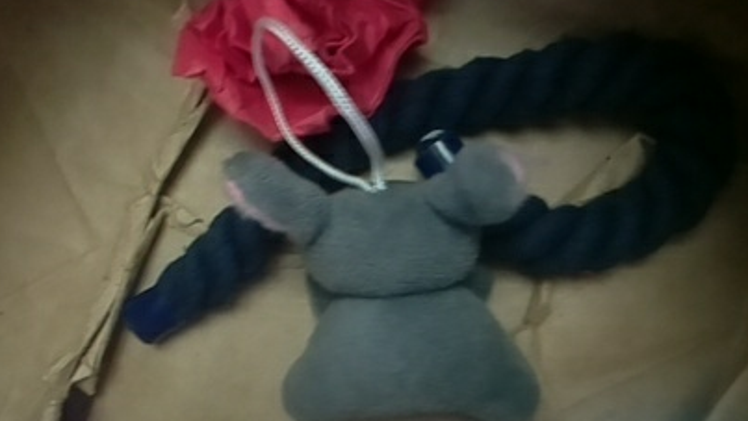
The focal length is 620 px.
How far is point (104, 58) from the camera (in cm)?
16.2
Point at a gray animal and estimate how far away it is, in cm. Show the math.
Location: (409, 342)
Opposite edges: (379, 191), (386, 417)
Size in pixels = sqrt((386 - 379)^2 + (417 - 191)^2) = 226 px
Physical size ≈ 5.0 cm
Distance from the camera = focal length * physical size / size in pixels = 620 * 5.0 / 226 = 13.7 cm
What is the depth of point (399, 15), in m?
0.139
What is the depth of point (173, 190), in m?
0.163
